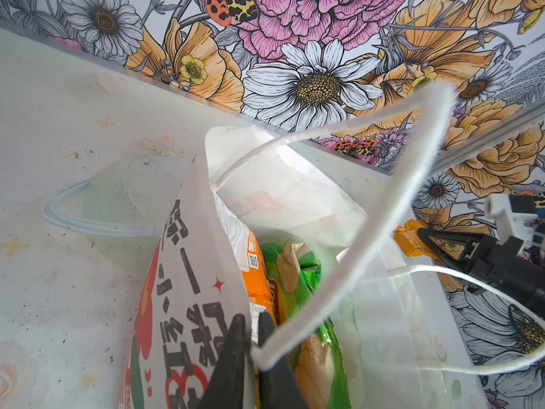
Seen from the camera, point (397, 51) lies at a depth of 50.1 cm.
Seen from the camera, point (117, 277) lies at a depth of 29.7 cm.
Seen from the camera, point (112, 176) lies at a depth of 34.3 cm.
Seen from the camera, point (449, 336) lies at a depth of 65.0 cm.
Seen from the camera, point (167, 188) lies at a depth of 38.5 cm.
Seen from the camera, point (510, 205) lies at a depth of 36.7 cm.
